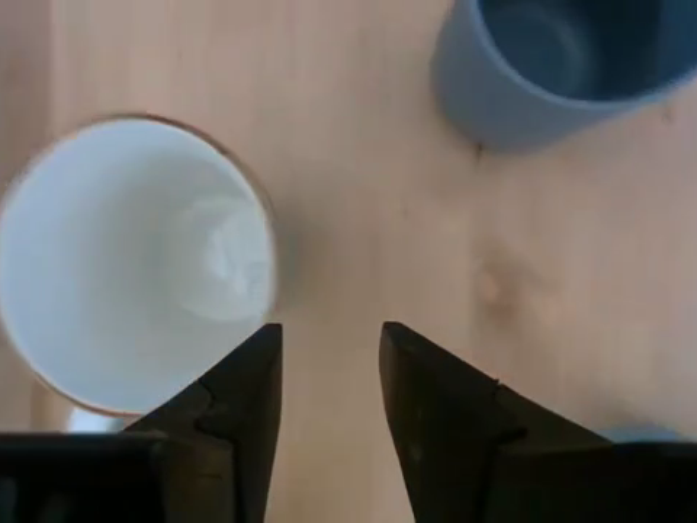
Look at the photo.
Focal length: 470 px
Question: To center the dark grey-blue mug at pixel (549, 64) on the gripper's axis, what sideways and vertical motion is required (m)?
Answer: 0.119 metres to the right, then 0.071 metres up

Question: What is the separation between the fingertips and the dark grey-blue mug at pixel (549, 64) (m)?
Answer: 0.209 metres

